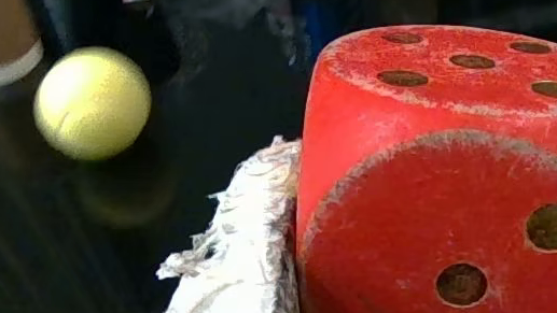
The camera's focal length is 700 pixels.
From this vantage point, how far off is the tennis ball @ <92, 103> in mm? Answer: Approximately 435 millimetres.
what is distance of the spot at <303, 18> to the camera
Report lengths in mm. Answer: The depth is 564 millimetres.
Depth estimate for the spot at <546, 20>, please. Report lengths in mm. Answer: The depth is 516 millimetres.
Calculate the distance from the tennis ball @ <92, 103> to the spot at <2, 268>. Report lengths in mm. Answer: It comes to 106 millimetres.
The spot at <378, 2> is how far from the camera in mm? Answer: Its depth is about 569 millimetres.
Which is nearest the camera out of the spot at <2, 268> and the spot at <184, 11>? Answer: I'd say the spot at <2, 268>.
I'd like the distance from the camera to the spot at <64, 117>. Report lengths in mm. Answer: 437 millimetres from the camera.
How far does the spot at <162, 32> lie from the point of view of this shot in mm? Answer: Approximately 580 millimetres.
